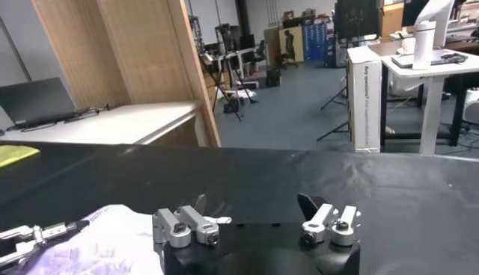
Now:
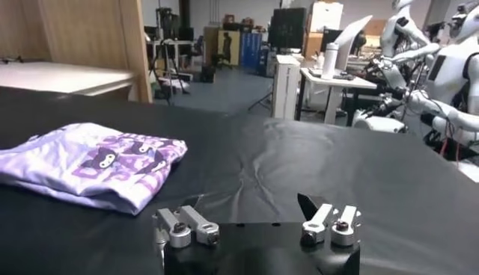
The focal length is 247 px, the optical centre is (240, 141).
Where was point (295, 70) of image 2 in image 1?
[375, 68]
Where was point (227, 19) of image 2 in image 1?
[286, 16]
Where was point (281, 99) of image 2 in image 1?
[361, 104]
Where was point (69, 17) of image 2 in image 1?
[139, 61]
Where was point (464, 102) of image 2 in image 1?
out of view
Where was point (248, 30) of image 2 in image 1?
[310, 21]
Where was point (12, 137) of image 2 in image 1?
[79, 218]
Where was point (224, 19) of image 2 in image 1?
[283, 17]
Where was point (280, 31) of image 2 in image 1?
[348, 19]
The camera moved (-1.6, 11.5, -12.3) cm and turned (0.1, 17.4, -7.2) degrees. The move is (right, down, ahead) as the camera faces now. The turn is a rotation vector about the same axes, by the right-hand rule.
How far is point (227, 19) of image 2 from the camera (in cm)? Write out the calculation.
Match in image 1: (286, 16)
Lens distortion: small
With the camera's turn undone = (286, 16) rotated by (-0.1, -17.4, 7.2) degrees = (226, 21)
Parallax in y = 21 - 19 = 2 px, too small to triangulate
Estimated depth ≈ 683.0 cm
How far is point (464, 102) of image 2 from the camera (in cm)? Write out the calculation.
Match in image 1: out of view, so can't triangulate
Estimated depth ≈ 148.9 cm
